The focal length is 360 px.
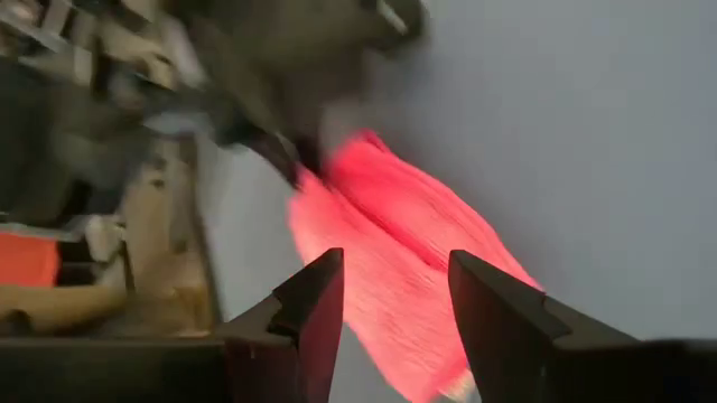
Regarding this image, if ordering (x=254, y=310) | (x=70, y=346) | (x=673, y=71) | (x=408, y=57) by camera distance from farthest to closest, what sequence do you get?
1. (x=408, y=57)
2. (x=673, y=71)
3. (x=254, y=310)
4. (x=70, y=346)

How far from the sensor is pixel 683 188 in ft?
0.548

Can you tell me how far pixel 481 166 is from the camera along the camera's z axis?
0.726 feet

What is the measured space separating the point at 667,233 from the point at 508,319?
0.495ft

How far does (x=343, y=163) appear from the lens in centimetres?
24.7

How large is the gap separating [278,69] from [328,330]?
0.474ft

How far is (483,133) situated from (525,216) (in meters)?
0.058

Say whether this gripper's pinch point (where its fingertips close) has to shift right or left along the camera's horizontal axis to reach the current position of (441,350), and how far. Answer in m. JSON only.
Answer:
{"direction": "right", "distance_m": 0.033}

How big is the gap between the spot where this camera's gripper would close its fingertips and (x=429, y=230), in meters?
0.107

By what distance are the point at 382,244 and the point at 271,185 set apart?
0.134m

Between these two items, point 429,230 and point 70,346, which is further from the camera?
point 429,230

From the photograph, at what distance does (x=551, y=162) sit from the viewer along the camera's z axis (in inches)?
7.87

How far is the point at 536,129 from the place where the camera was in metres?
0.208

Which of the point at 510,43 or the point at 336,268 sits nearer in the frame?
the point at 336,268

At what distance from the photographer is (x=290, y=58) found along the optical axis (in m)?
0.179

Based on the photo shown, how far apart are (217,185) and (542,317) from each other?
0.343m

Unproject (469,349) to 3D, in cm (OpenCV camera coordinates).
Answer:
(2.6, 3.6, 8.7)

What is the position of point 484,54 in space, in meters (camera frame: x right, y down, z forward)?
(0.081, -0.097, 0.235)

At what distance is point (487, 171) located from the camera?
0.218 metres

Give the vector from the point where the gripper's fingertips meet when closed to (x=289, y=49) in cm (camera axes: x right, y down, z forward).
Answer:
(-4.5, -9.3, 6.7)

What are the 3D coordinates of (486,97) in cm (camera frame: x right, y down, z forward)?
(8.0, -6.6, 22.8)

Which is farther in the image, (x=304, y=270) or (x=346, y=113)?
(x=346, y=113)

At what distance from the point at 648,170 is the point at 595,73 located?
0.199 ft

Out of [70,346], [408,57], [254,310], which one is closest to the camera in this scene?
[70,346]

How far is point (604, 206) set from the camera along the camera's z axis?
0.598 ft

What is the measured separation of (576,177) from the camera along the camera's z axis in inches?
7.56

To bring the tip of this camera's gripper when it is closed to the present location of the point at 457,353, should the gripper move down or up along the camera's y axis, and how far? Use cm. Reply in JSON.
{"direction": "down", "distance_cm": 6.1}
